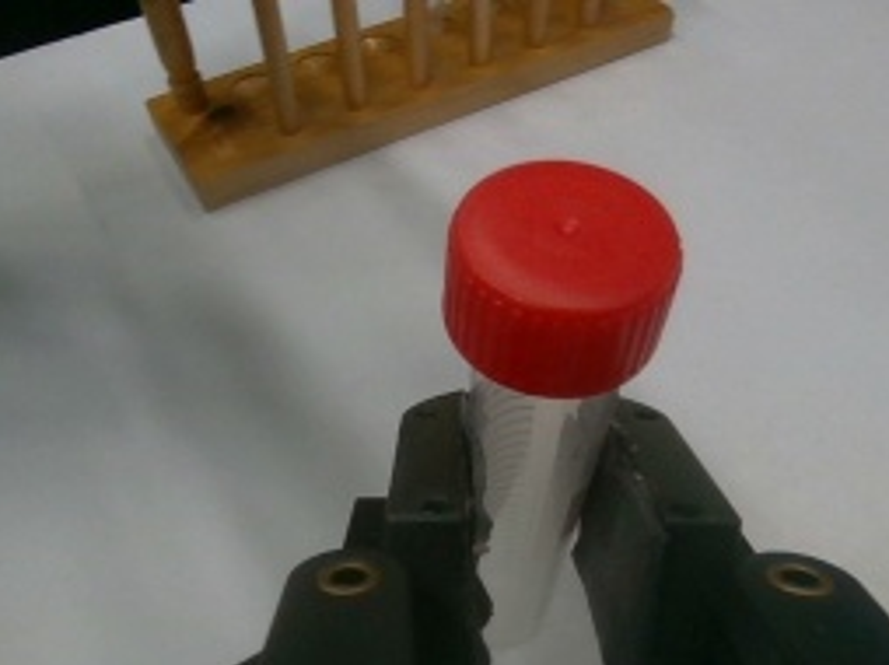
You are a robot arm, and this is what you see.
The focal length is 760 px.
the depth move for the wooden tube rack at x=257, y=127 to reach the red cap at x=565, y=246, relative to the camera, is closer
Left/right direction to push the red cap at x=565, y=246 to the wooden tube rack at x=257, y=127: left.
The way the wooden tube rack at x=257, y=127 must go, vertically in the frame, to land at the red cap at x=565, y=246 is down.
